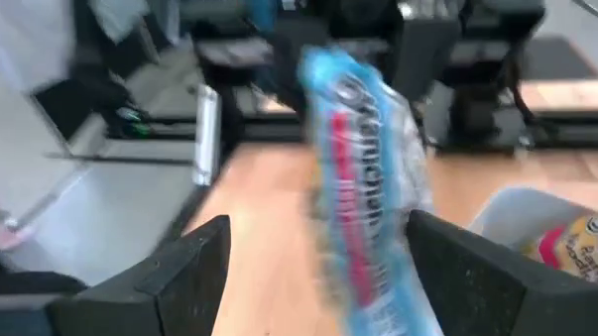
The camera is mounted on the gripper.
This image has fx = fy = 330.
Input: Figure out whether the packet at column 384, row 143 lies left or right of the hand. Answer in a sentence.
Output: To line up with the packet at column 384, row 143, the gripper must shift right.
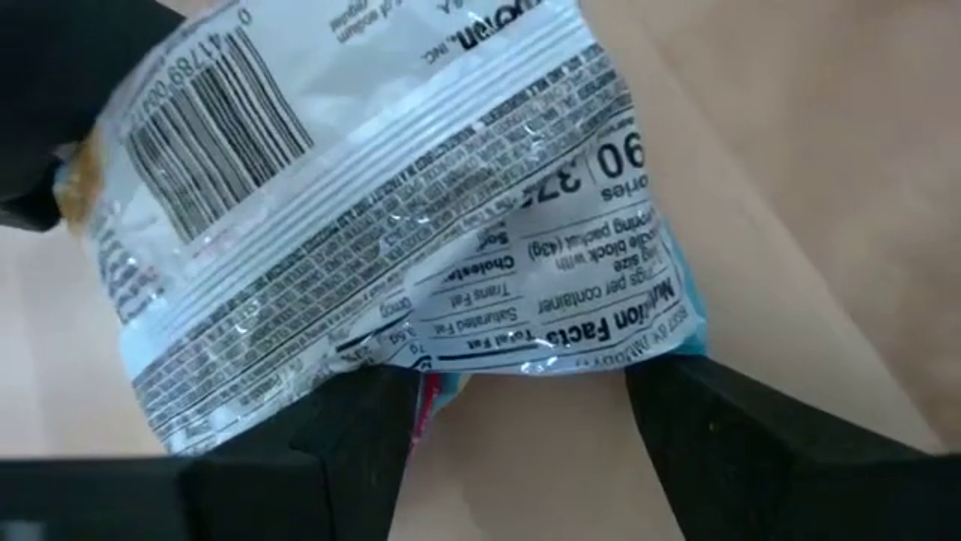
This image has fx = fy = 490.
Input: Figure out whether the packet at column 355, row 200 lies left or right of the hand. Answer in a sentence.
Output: To line up with the packet at column 355, row 200, the gripper must shift left.
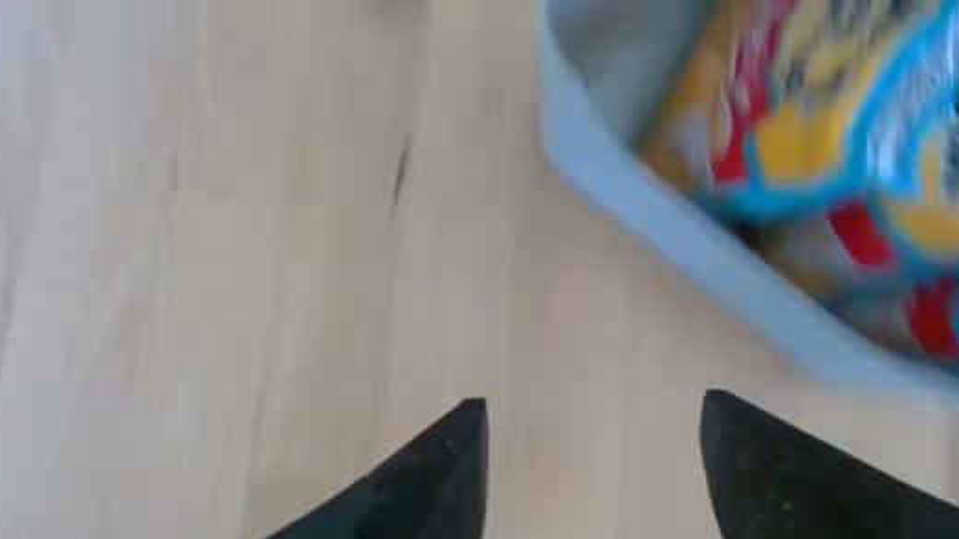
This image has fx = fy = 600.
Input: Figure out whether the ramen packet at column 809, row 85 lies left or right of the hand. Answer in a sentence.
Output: To line up with the ramen packet at column 809, row 85, the gripper must shift right.
